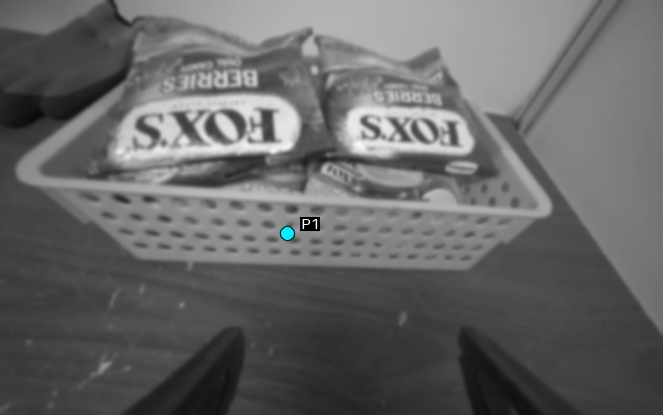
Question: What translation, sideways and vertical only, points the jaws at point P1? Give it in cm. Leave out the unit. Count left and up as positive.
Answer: (+3.7, +0.4)

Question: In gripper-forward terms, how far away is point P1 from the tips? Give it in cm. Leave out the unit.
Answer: 7.1

